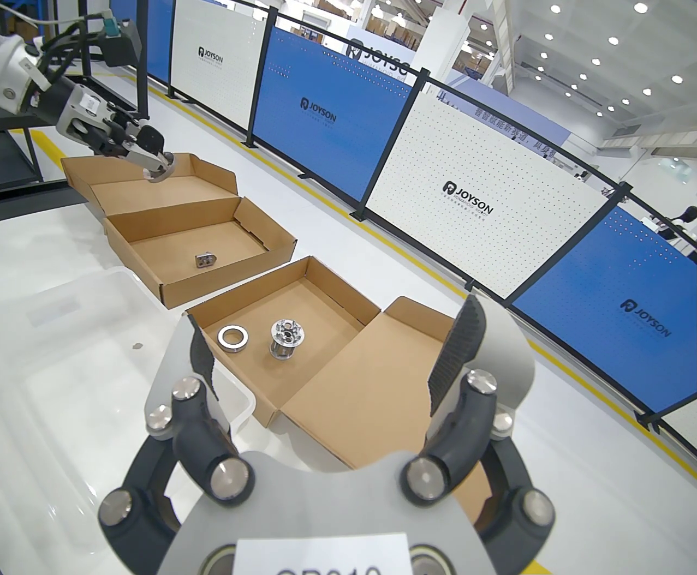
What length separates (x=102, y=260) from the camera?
44.8 cm

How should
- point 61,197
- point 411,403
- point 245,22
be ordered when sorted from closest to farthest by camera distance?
point 411,403 → point 61,197 → point 245,22

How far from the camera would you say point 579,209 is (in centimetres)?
79.7

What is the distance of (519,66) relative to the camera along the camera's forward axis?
3.347 meters

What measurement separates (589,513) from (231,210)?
3.243ft

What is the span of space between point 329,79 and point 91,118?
1.050 metres

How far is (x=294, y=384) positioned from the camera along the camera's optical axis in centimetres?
42.2

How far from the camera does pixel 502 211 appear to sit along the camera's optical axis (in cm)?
90.6

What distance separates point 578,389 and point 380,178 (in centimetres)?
98.0

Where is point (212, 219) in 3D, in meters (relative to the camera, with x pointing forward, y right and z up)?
(0.599, -0.315, 0.152)

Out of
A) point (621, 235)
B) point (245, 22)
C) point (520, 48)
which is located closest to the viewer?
point (621, 235)

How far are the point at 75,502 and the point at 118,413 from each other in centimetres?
9.7

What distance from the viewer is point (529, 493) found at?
62 mm

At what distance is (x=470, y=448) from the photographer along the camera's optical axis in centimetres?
6.3

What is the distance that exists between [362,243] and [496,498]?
0.883 m

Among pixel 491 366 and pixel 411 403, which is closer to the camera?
pixel 491 366

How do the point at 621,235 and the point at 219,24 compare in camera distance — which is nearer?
the point at 621,235

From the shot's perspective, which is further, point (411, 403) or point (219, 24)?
point (219, 24)

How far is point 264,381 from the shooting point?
0.407 meters

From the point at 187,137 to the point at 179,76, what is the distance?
596 mm

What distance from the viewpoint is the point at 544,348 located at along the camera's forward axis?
34.98 inches

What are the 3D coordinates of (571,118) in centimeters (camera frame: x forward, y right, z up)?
(336.7, 302.9, 228.6)

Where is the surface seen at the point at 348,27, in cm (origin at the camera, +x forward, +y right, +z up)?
(212.1, 0.2, 222.2)
